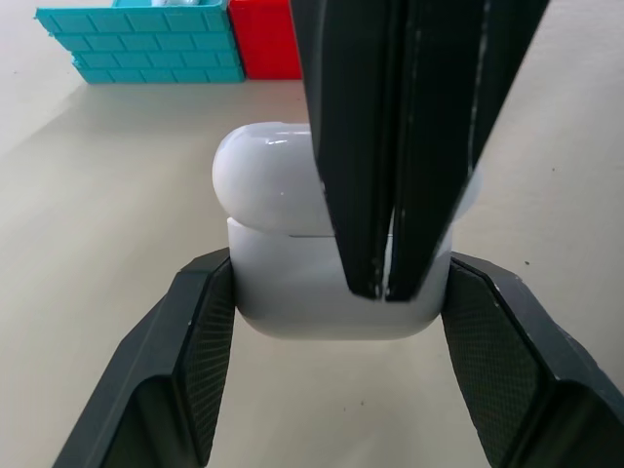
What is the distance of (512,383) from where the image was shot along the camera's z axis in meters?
0.063

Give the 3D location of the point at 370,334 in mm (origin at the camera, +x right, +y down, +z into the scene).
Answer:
(13, 22, 87)

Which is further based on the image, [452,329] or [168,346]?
[452,329]

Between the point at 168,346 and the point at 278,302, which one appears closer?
the point at 168,346

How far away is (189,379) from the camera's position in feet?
0.200

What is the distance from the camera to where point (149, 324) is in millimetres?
68

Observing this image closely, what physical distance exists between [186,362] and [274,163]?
39 millimetres

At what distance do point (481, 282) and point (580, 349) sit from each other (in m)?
0.019

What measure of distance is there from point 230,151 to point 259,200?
0.012 m

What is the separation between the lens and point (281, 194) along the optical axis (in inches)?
2.90

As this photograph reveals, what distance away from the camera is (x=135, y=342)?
0.064m

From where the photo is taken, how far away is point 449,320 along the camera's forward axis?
0.287 ft

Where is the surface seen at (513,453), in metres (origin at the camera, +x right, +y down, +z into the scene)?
(0.034, 0.037, 0.064)

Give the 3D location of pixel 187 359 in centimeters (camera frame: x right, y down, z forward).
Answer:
(-2.0, 2.0, 6.1)

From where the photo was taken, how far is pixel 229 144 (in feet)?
0.257

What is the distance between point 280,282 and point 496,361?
4.4 centimetres

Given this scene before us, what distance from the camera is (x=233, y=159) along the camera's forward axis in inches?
2.98

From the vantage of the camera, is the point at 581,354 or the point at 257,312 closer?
the point at 581,354

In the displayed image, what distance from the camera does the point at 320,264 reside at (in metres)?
0.081

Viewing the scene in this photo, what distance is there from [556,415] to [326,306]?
4.5 centimetres
